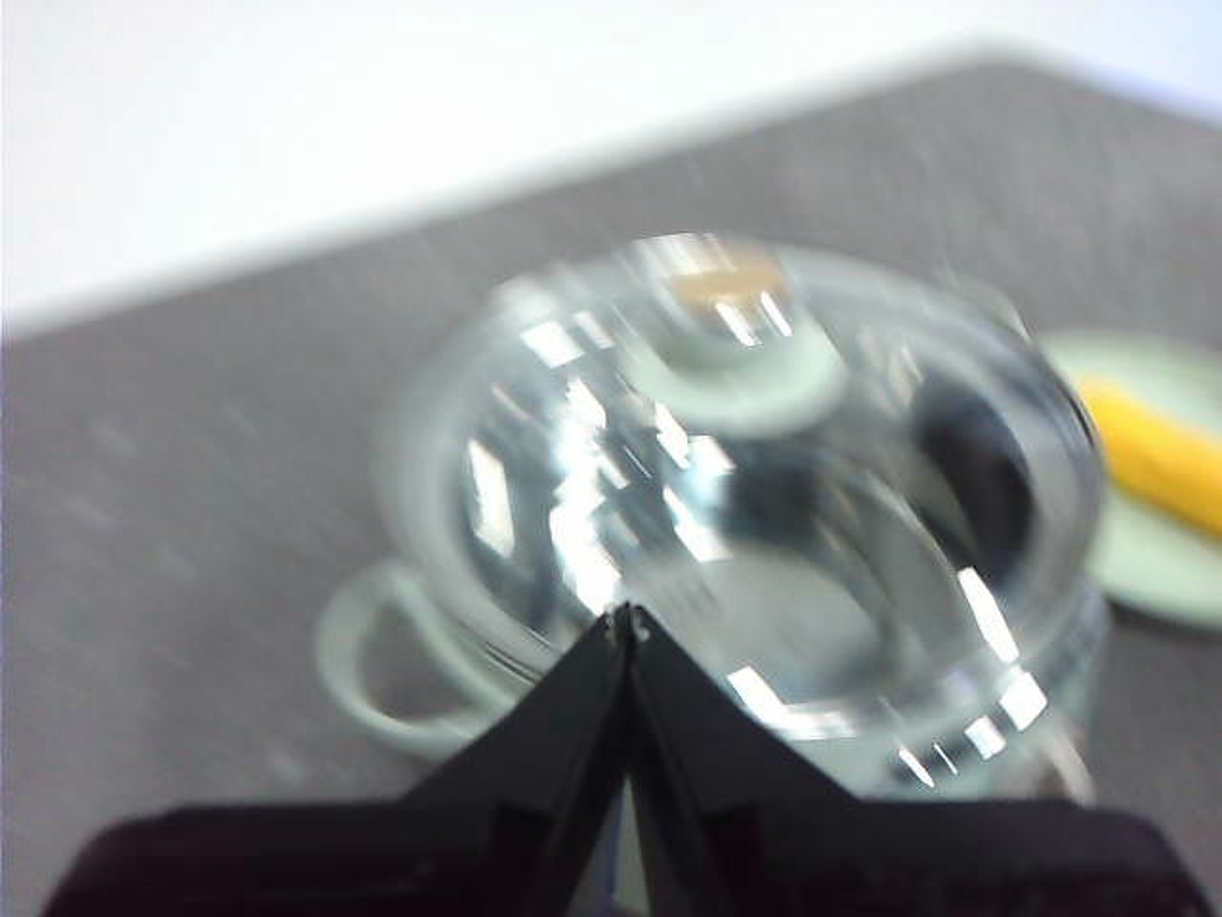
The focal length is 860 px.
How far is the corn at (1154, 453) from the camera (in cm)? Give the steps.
Actual size ~ 4.2 cm
Edges: (1133, 494), (1171, 421)
Size in pixels = sqrt((1171 - 1133)**2 + (494 - 421)**2) = 82 px
Distance from the camera = focal length * actual size / size in pixels = 860 * 4.2 / 82 = 44.0 cm
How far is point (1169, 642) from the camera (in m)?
0.392
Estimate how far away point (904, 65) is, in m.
0.950
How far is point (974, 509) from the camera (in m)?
0.348
